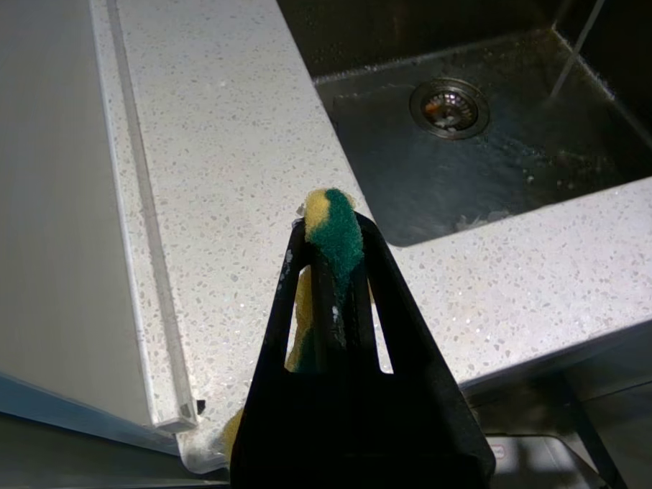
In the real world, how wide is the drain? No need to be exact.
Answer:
12 centimetres
